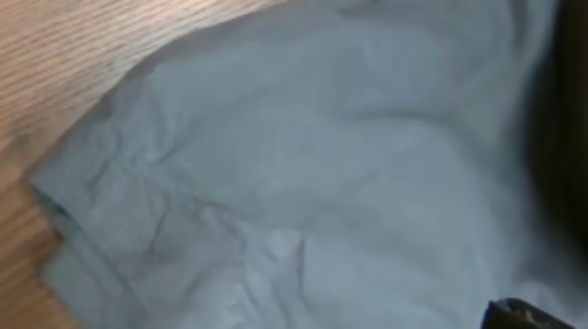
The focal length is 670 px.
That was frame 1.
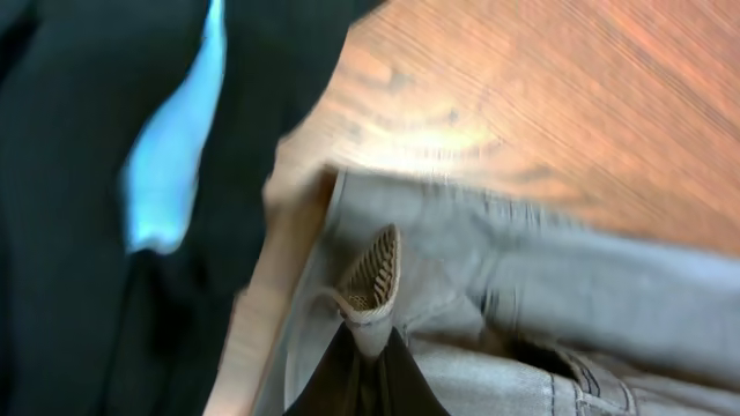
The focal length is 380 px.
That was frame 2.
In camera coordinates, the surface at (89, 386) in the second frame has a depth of 14.5cm.
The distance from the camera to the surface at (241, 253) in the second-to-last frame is 40.9cm.
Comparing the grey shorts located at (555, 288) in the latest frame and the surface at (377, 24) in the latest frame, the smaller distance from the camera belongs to the surface at (377, 24) in the latest frame.
